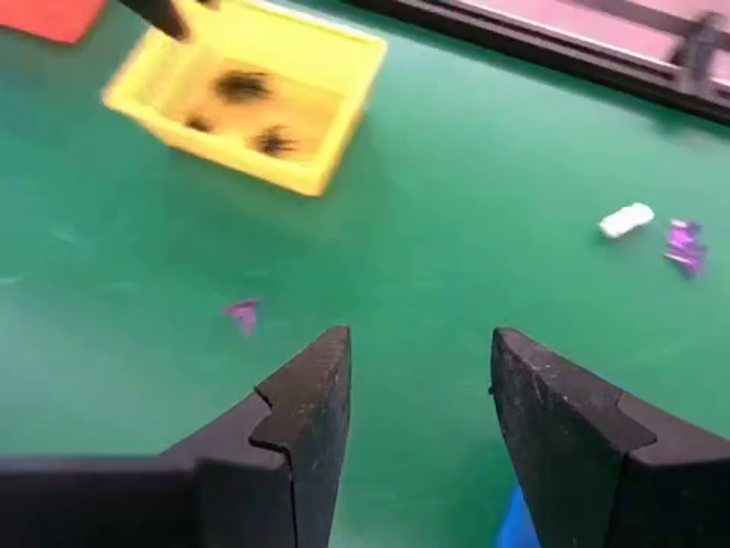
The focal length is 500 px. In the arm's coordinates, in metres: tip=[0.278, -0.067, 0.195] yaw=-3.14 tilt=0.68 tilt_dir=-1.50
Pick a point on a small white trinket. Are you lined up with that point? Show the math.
Small white trinket: pixel (634, 215)
Spot straight below the gripper: (426, 408)
Gap right in the picture ≈ 0.143 m
Gap up in the picture ≈ 0.126 m
Picture right, in the arm's axes = (cos(yaw), sin(yaw)) = (cos(-3.14), sin(-3.14)) = (-1.000, -0.002)
Picture up, in the arm's axes = (-sin(yaw), cos(yaw)) = (0.002, -1.000)
Move = gap right × picture right + gap up × picture up = 0.143 × (-1.000, -0.002) + 0.126 × (0.002, -1.000) = (-0.143, -0.126) m
Goal = tip + move = (0.278, -0.067) + (-0.143, -0.126) = (0.135, -0.193) m
Length of the move = √((-0.143)² + (-0.126)²) = 0.191 m
Lined up (within 0.02 m)? 0.191 ≥ 0.02, so no
